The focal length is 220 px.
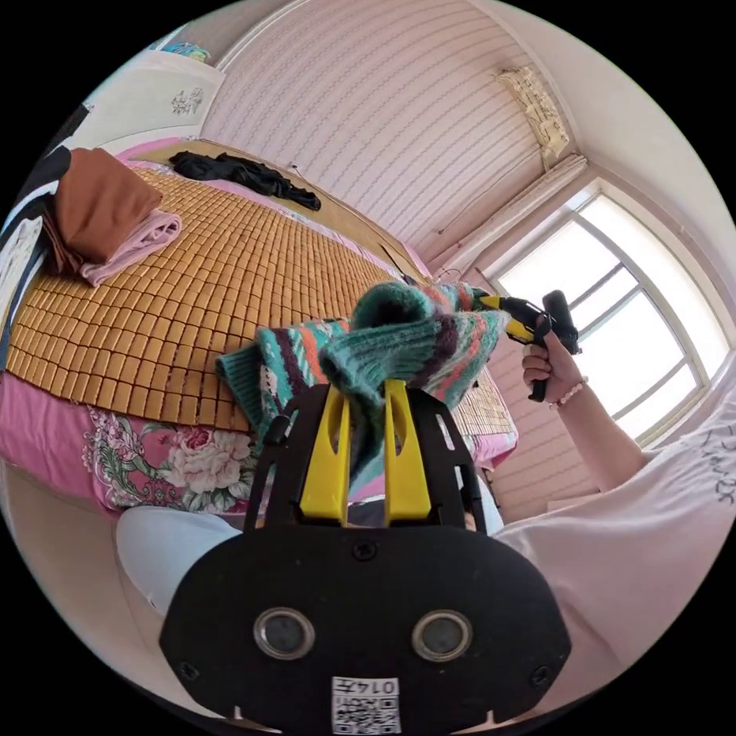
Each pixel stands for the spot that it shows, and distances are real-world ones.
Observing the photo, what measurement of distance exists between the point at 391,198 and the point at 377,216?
0.256 metres

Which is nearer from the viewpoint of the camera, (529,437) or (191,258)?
(191,258)

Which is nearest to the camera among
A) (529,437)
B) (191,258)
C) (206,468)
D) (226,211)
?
(206,468)

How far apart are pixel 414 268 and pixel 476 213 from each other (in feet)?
4.621

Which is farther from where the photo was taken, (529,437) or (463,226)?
(463,226)

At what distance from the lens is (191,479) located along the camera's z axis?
23.3 cm

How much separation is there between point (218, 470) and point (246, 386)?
0.470 feet

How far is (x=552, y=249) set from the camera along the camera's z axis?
6.282 ft

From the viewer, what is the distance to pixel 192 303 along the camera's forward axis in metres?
0.358

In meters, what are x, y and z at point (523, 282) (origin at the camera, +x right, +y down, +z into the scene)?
(1.904, -1.075, 2.223)

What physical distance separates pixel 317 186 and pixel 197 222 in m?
1.783

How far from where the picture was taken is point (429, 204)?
2060 mm

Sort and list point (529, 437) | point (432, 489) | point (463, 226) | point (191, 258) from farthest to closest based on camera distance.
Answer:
point (463, 226)
point (529, 437)
point (191, 258)
point (432, 489)

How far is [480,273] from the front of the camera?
239.3cm

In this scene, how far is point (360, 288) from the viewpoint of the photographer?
0.901m

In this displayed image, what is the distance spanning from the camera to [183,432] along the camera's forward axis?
0.252 meters

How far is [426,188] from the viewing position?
1888 millimetres

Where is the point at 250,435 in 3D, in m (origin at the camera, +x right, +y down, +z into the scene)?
(-0.194, 0.110, 0.325)

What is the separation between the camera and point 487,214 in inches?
86.13

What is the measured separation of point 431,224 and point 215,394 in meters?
2.826

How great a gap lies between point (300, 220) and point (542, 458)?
8.560ft

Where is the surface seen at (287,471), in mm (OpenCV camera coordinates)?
(-28, 36, 70)
